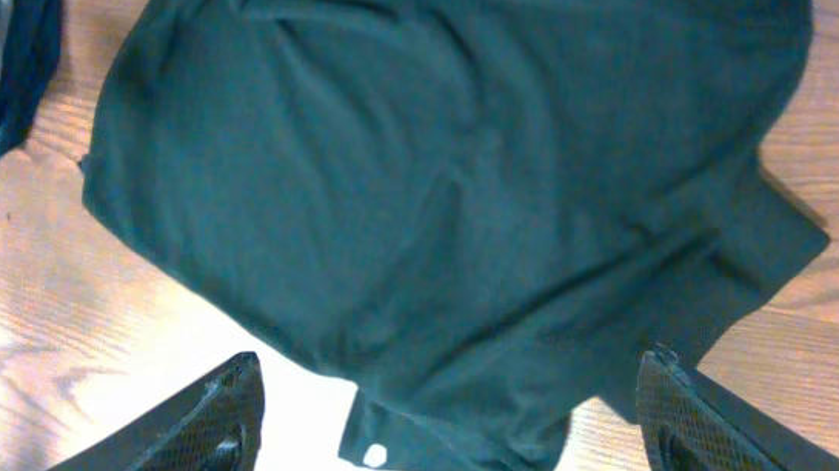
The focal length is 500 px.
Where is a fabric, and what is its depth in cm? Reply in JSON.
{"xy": [431, 130], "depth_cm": 40.5}
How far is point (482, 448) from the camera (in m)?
0.384
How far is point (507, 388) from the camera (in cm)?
37.9
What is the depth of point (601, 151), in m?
0.375
